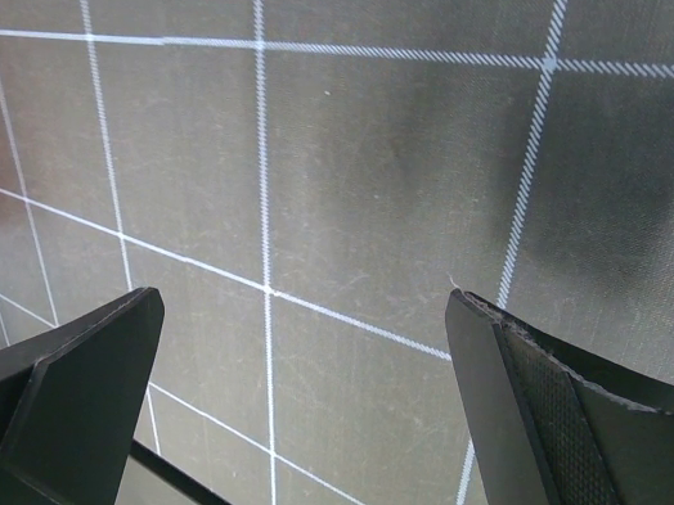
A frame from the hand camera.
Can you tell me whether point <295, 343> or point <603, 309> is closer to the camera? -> Point <603, 309>.
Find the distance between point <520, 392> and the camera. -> ~4.0 in.
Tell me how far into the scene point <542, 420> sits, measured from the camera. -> ~3.7 in.
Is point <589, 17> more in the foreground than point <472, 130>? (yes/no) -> Yes.
